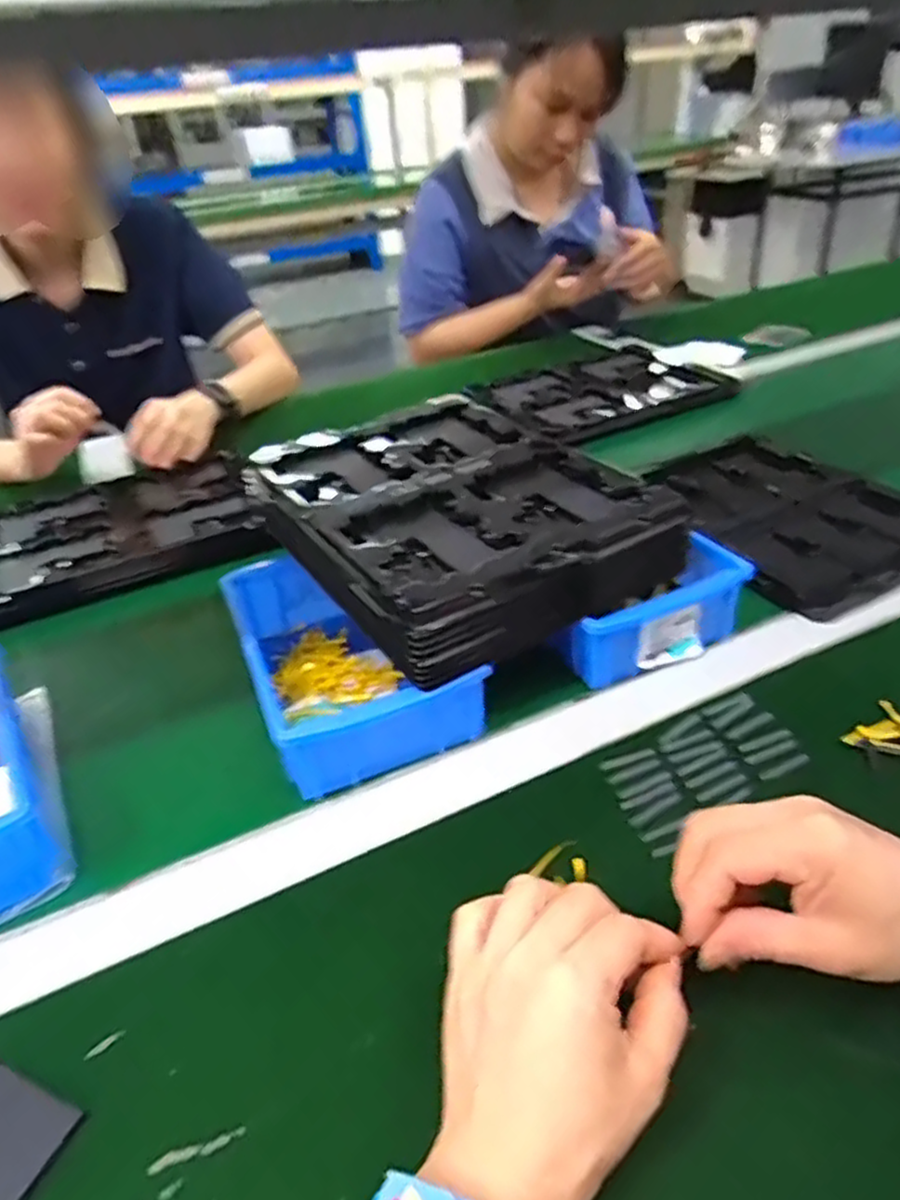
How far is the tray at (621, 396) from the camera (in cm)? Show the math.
Edges: (470, 391), (740, 385)
Actual span ≈ 34.3 cm
Span in the image = √((740 - 470)² + (391 - 385)²) = 270 px
Focal length ≈ 740 px
Depth = focal length · actual span / span in the image = 740 · 34.3 / 270 = 94.0 cm
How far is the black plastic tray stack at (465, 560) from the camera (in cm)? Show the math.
Edges: (245, 466), (688, 546)
Actual span ≈ 33.1 cm
Span in the image = √((688 - 245)² + (546 - 466)²) = 450 px
Depth = focal length · actual span / span in the image = 740 · 33.1 / 450 = 54.4 cm
